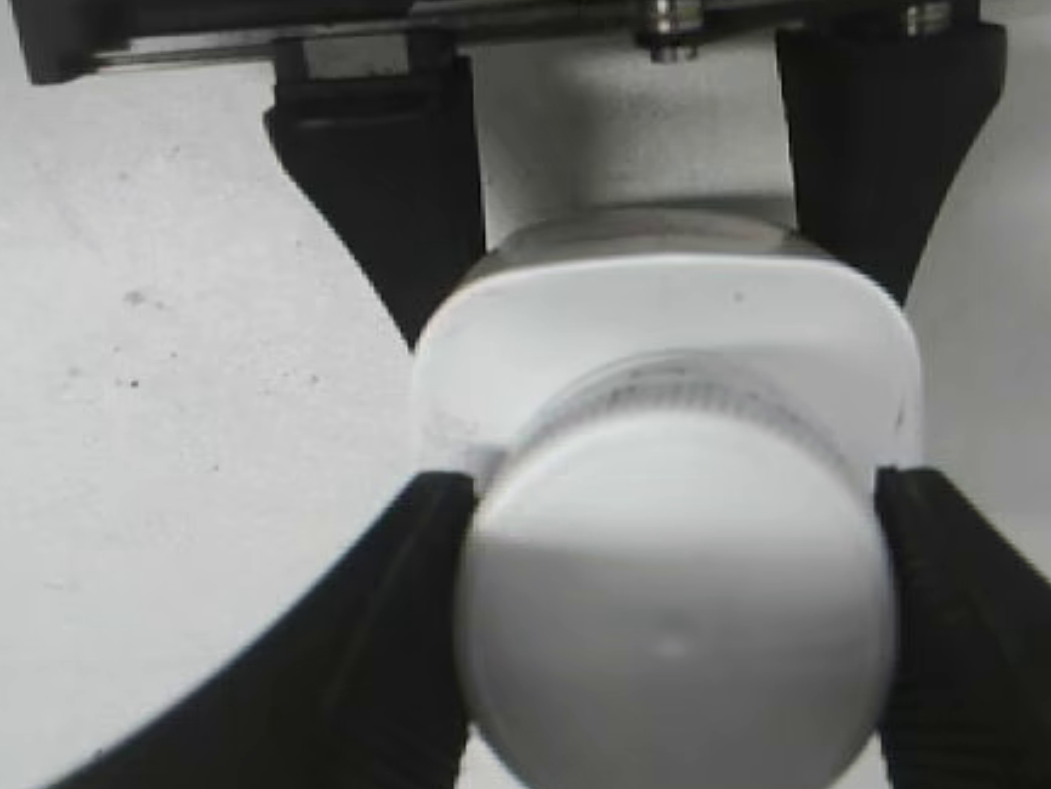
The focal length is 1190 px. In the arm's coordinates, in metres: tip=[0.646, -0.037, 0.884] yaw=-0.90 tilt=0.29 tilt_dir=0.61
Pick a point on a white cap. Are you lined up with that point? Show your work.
White cap: pixel (673, 646)
Where the gripper would land: (678, 561)
Offset right in the image ≈ -0.002 m
Offset up in the image ≈ 0.001 m
Image right, in the arm's axes = (cos(yaw), sin(yaw)) = (cos(-0.90), sin(-0.90)) = (0.622, -0.783)
Image up, in the arm's axes = (-sin(yaw), cos(yaw)) = (0.783, 0.622)
Move = offset right × image right + offset up × image up = -0.002 × (0.622, -0.783) + 0.001 × (0.783, 0.622) = (0.000, 0.002) m
New position = tip + move = (0.646, -0.037) + (0.000, 0.002) = (0.646, -0.035) m
Distance to move = √(0.000² + 0.002²) = 0.002 m
Lined up (within 0.02 m)? 0.002 < 0.02, so yes
